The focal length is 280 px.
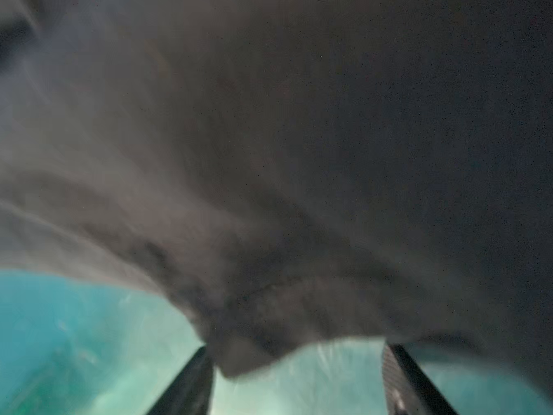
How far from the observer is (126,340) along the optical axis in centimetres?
14.7

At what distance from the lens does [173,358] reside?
13.9cm

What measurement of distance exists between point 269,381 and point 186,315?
45mm

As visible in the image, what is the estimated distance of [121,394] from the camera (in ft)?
0.573

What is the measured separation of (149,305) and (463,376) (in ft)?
0.411

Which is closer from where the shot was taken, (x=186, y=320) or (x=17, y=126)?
(x=17, y=126)

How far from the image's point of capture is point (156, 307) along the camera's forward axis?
126mm

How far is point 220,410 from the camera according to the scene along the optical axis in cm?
14.5

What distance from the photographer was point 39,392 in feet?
0.718

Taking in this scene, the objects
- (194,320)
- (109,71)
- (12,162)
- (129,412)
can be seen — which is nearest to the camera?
(109,71)

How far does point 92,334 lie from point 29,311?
4.6 centimetres

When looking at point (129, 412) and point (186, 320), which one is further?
point (129, 412)

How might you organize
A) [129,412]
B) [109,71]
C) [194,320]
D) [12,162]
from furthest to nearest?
[129,412] > [194,320] > [12,162] > [109,71]

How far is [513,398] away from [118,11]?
0.154 meters

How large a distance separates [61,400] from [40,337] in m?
0.066

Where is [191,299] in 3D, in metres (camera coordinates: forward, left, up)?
(0.112, 0.034, -0.034)

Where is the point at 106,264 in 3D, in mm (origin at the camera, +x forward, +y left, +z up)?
(119, 71, -22)

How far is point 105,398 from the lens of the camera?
185 mm

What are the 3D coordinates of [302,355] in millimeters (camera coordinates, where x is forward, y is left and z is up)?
(109, -10, -55)

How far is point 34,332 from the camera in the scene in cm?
18.0

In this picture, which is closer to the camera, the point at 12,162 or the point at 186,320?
the point at 12,162

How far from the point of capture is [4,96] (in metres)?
0.084

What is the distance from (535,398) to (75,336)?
21.2 centimetres
